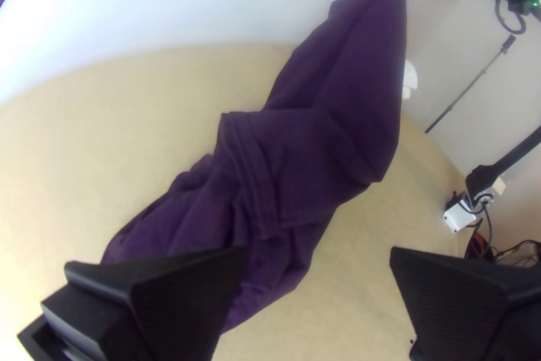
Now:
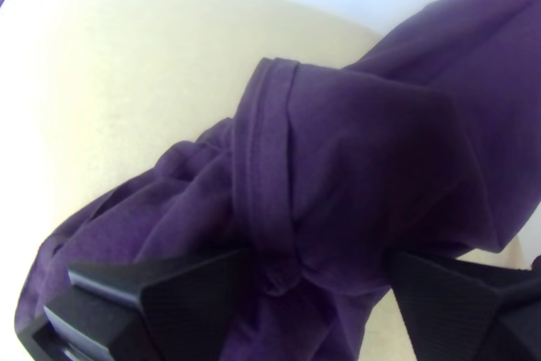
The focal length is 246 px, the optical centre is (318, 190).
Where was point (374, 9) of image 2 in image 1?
[277, 25]
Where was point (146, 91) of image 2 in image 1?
[138, 149]
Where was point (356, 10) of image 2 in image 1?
[261, 31]
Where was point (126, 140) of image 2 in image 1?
[140, 182]
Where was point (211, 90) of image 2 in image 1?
[179, 136]
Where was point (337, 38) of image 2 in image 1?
[251, 66]
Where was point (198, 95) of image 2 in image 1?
[172, 142]
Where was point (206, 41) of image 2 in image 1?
[161, 104]
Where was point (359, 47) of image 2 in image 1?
[269, 66]
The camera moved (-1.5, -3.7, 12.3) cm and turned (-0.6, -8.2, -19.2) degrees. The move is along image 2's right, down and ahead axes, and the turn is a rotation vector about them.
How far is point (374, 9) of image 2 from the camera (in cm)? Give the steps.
Same point in image 1: (277, 25)
Lens distortion: too large to triangulate
Estimated depth ≈ 56.4 cm
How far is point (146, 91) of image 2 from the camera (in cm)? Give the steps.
Same point in image 1: (138, 149)
Lens distortion: too large to triangulate
Estimated depth ≈ 16.9 cm
